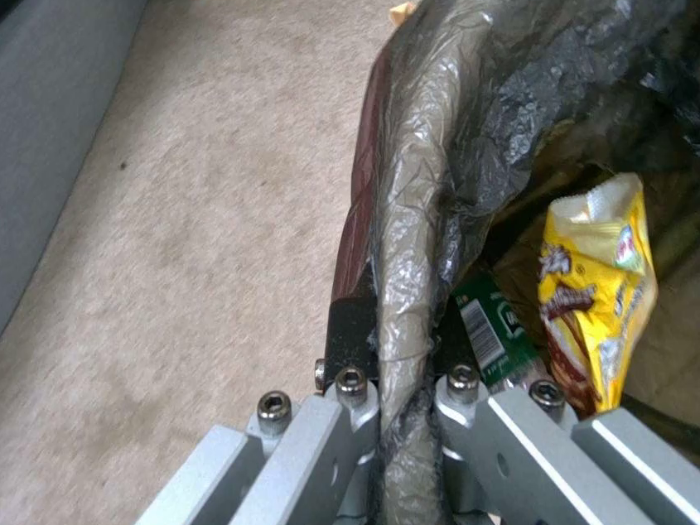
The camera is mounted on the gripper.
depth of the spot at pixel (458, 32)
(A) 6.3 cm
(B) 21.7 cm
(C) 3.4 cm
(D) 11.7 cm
D
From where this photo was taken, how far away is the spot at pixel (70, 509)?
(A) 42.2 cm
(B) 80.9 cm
A
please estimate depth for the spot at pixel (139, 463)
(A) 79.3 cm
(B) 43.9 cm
B
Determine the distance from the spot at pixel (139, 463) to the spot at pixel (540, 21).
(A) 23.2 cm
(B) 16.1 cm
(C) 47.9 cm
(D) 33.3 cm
C
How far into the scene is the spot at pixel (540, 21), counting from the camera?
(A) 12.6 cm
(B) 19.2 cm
A
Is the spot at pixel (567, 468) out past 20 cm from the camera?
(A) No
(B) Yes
A
